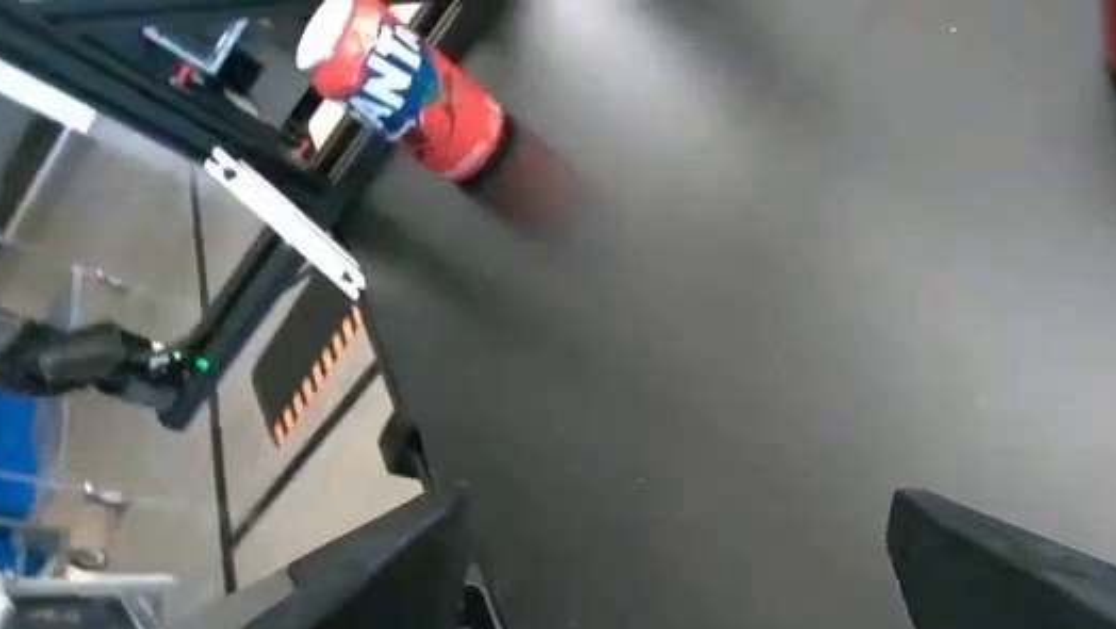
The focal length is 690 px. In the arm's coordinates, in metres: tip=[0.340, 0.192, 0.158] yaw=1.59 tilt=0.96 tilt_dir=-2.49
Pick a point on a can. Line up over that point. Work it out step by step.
Can: at (409, 94)
Spot straight below the gripper: (972, 578)
Gap right in the image ≈ -0.254 m
Gap up in the image ≈ 0.302 m
Image right, in the arm's axes = (cos(yaw), sin(yaw)) = (cos(1.59), sin(1.59)) = (-0.019, 1.000)
Image up, in the arm's axes = (-sin(yaw), cos(yaw)) = (-1.000, -0.019)
Move = gap right × image right + gap up × image up = -0.254 × (-0.019, 1.000) + 0.302 × (-1.000, -0.019) = (-0.297, -0.260) m
Goal = tip + move = (0.340, 0.192) + (-0.297, -0.260) = (0.043, -0.068) m
Distance to move = √((-0.297)² + (-0.260)²) = 0.395 m
Lined up before moving (within 0.02 m)? 0.395 ≥ 0.02, so no
